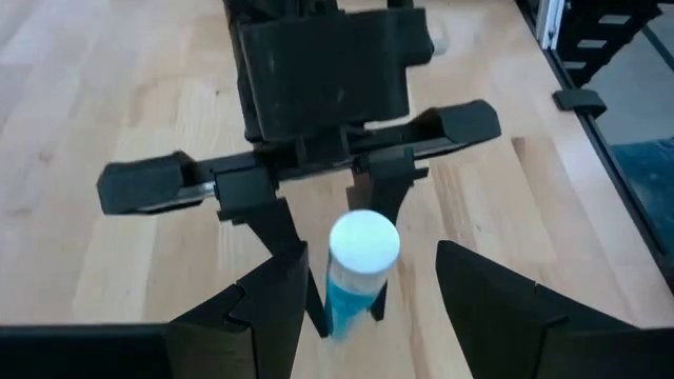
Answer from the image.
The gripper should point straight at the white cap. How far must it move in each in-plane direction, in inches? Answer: To point right at the white cap, I need to shift 0.1 inches to the left and 0.2 inches up.
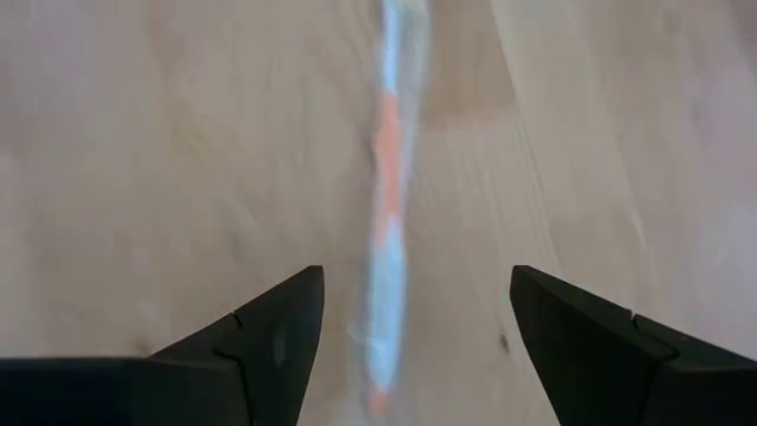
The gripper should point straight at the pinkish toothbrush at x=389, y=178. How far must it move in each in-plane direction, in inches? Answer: To point right at the pinkish toothbrush at x=389, y=178, I need to shift 0.3 inches to the left and 0.6 inches up.
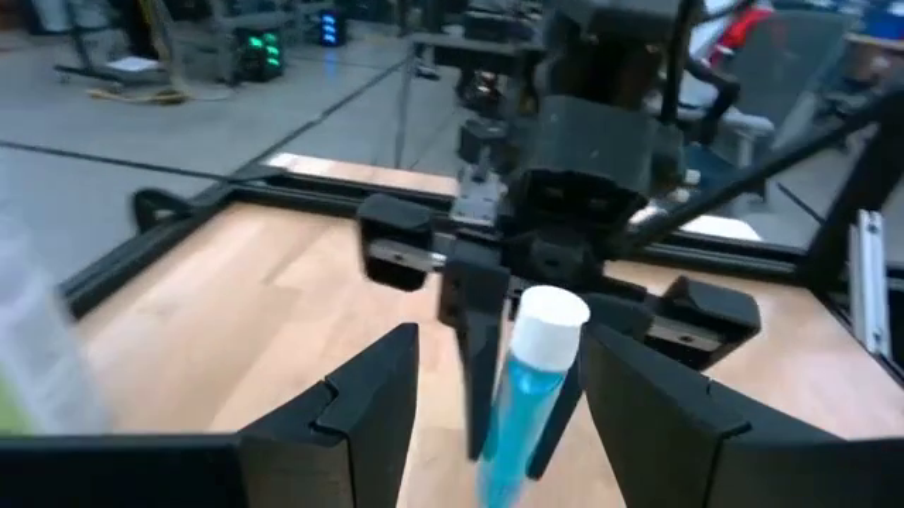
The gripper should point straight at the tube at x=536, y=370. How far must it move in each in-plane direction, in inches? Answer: To point right at the tube at x=536, y=370, I need to shift 0.6 inches to the right and 1.1 inches down.
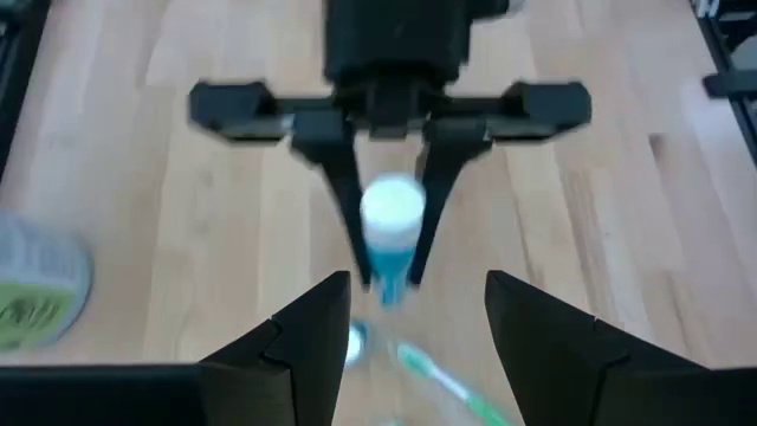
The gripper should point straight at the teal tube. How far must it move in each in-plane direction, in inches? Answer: To point right at the teal tube, I need to shift 0.3 inches to the left and 0.1 inches up.
